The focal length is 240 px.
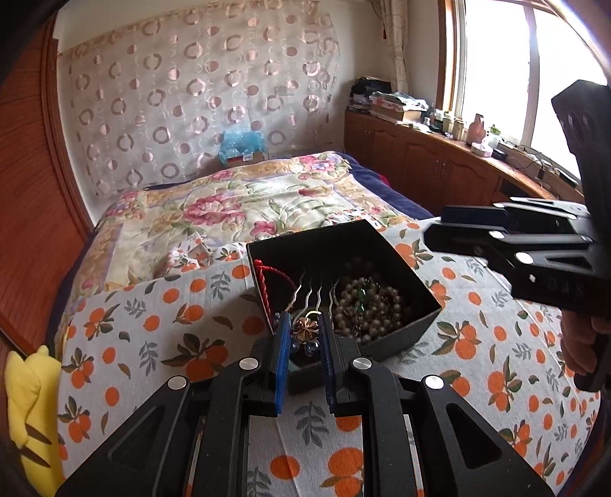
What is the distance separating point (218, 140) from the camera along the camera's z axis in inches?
64.90

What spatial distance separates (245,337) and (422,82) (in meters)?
2.178

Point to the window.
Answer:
[493,65]

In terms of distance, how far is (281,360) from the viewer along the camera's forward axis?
83 mm

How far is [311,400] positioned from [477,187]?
1.377m

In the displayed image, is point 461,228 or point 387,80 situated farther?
point 387,80

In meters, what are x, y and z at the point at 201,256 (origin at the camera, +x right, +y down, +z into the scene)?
(-0.300, -0.009, 0.633)

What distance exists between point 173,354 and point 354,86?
7.575 feet

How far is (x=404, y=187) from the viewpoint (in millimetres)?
1560

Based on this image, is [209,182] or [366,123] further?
[366,123]

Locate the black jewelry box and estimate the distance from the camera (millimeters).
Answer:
(397, 340), 159 millimeters

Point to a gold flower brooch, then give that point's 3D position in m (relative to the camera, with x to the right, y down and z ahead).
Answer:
(304, 331), at (0.000, 0.040, 0.127)

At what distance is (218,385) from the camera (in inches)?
2.56

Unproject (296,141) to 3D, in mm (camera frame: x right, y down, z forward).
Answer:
(-72, -1031, 1870)

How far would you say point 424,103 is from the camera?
1.310 meters

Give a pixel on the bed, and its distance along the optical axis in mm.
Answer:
(153, 325), 204 mm

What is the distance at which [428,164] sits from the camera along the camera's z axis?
1285mm

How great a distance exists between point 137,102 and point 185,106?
411mm

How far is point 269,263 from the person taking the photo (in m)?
0.221

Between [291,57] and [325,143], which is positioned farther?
[325,143]

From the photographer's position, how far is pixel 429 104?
4.629 feet
